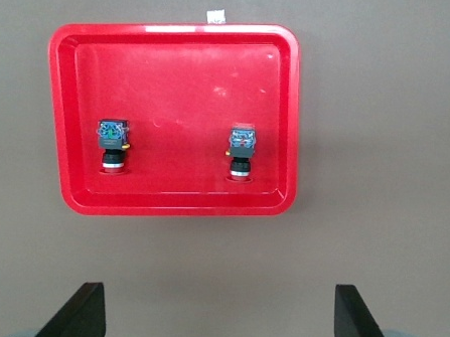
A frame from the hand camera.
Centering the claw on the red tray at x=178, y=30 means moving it 78 mm to the left and 181 mm up.
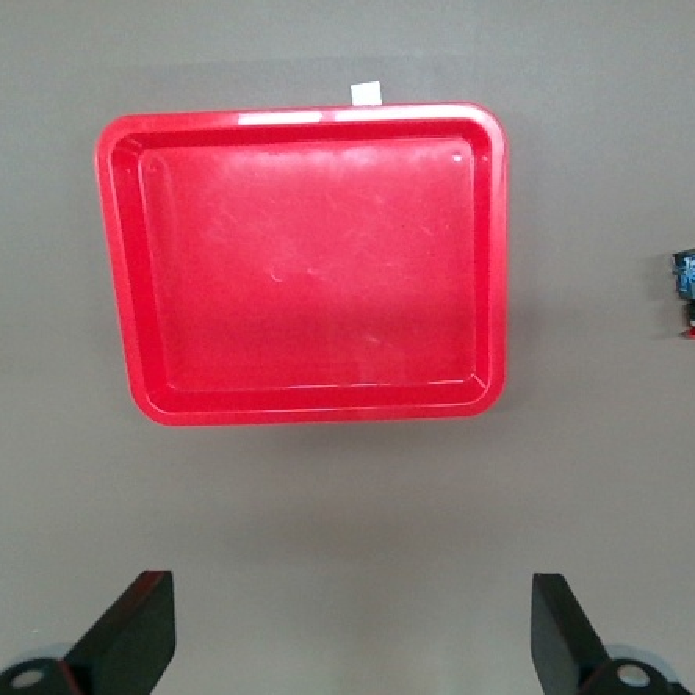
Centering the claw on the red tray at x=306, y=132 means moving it 61 mm to the left and 216 mm up.
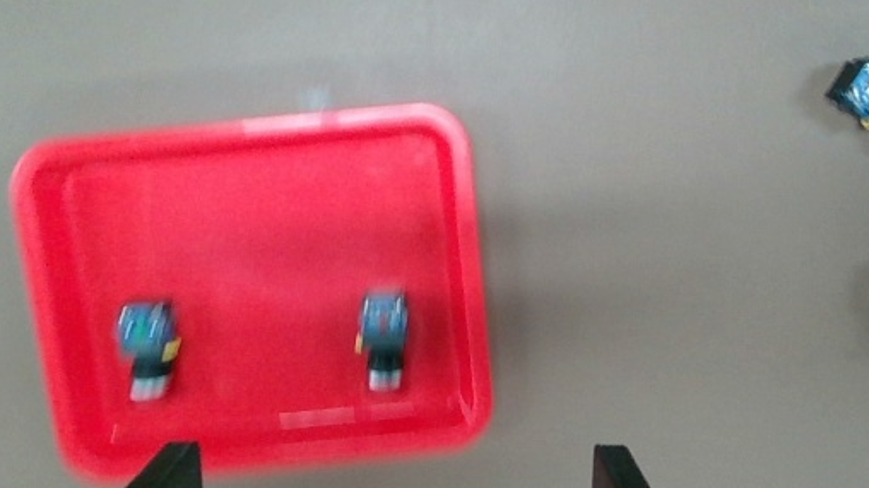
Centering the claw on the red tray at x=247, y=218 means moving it 139 mm to the left and 24 mm up.
